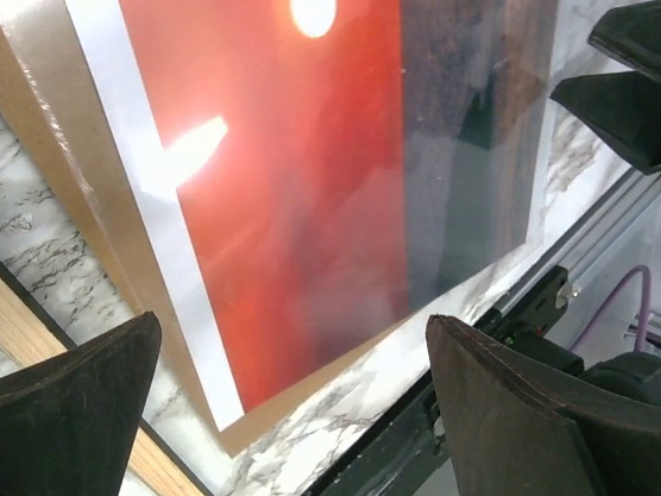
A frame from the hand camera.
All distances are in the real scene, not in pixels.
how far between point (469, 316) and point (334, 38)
260 mm
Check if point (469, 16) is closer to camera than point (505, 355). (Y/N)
N
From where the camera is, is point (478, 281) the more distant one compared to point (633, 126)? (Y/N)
Y
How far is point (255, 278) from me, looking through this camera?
234 mm
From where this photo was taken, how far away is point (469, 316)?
390 mm
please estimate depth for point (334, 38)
213 mm
